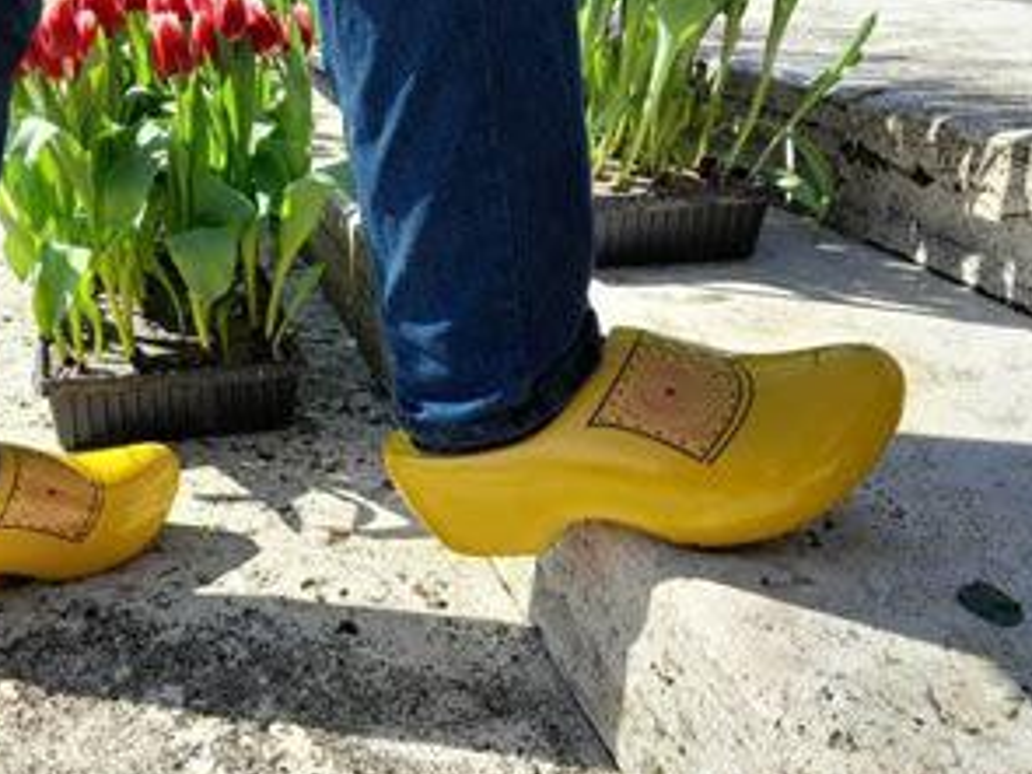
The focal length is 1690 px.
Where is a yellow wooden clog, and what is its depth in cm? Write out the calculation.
Position in the image: (669, 450)
Edge pixels: (407, 499), (900, 404)
Apparent size = sqrt((900 - 407)**2 + (499 - 404)**2) = 502 px
Actual size ~ 31.2 cm
Distance = focal length * actual size / apparent size = 1690 * 31.2 / 502 = 105.0 cm
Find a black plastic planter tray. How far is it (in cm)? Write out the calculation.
Position in the image: (169, 401)
Edge pixels: (54, 408), (295, 397)
Apparent size = sqrt((295 - 54)**2 + (408 - 397)**2) = 241 px
Actual size ~ 21.0 cm
Distance = focal length * actual size / apparent size = 1690 * 21.0 / 241 = 147.3 cm
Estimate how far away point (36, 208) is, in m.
1.50
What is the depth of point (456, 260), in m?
1.00
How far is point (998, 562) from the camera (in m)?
1.05
